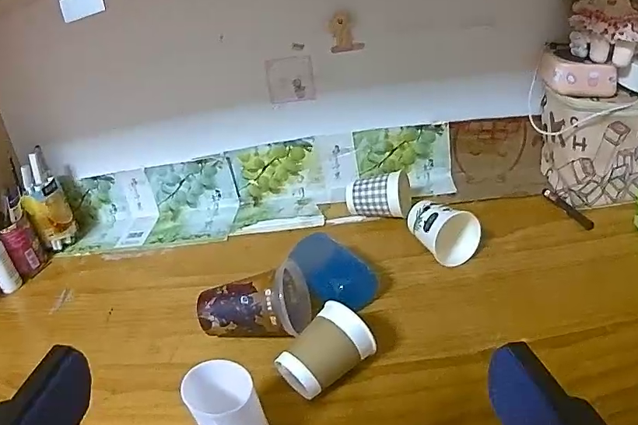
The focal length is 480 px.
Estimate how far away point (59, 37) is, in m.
0.71
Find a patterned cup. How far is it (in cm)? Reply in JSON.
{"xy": [249, 303], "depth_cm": 50.2}
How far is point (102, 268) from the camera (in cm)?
73.8
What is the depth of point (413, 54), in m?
0.68
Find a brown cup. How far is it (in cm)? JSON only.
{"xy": [326, 347], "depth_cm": 43.8}
